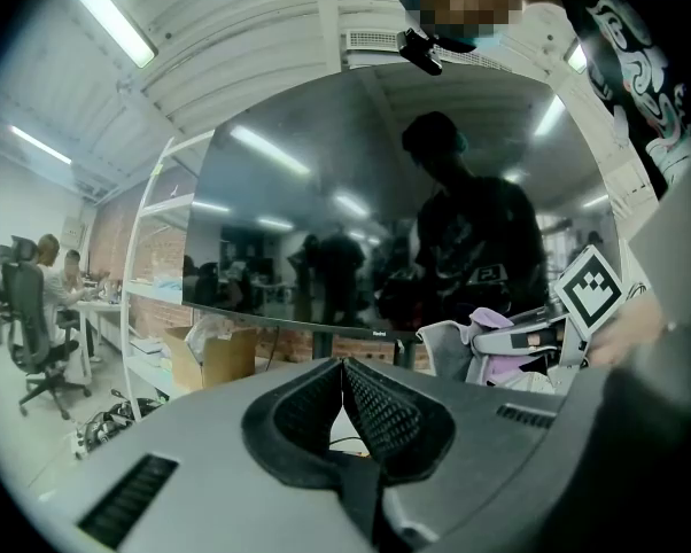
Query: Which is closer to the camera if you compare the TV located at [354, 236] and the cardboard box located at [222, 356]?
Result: The TV is nearer the lens.
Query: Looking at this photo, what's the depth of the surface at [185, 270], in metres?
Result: It's roughly 0.453 m from the lens.
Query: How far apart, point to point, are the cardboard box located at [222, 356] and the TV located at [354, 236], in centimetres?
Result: It comes to 72.6 cm.
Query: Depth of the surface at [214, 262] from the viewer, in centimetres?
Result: 41.6 cm or so.
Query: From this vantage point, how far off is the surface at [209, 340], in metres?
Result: Estimated at 0.538 m.
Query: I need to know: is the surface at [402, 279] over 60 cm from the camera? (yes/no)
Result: no
